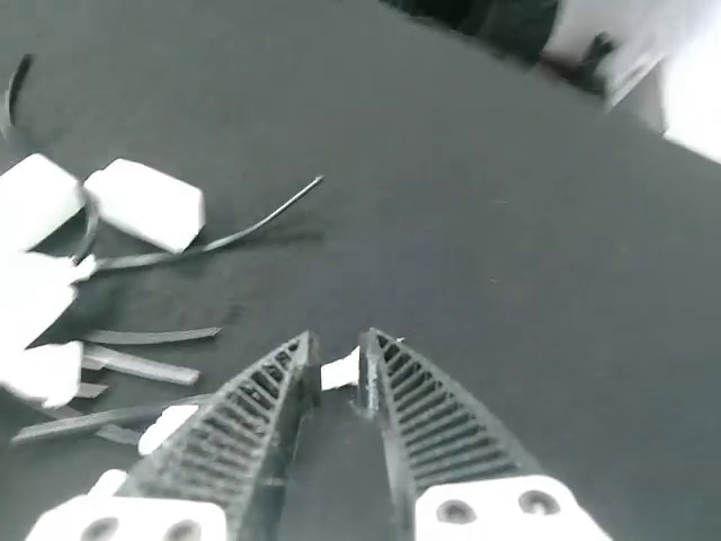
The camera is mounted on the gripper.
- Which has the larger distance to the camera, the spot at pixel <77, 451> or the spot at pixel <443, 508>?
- the spot at pixel <77, 451>
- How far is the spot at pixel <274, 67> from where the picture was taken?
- approximately 332 mm
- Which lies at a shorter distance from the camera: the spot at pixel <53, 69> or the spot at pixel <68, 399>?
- the spot at pixel <68, 399>
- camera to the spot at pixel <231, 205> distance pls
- approximately 277 mm
